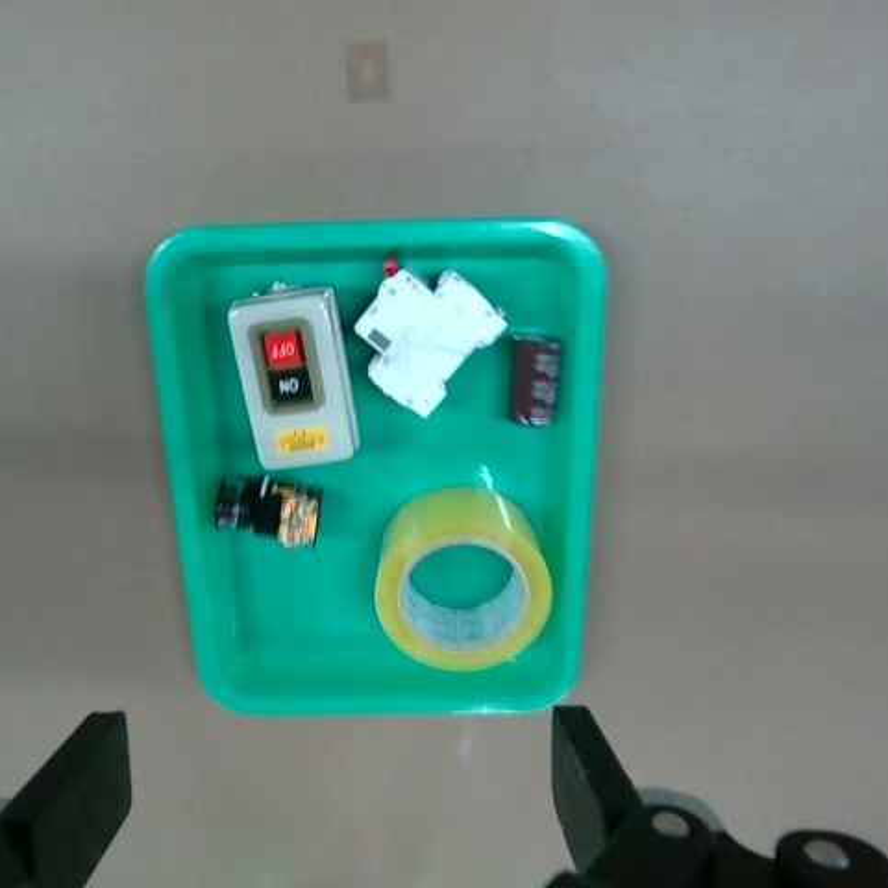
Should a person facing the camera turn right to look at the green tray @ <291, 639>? Yes.
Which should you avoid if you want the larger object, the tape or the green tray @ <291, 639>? The tape.
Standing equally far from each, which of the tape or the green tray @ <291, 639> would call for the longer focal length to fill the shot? The tape.
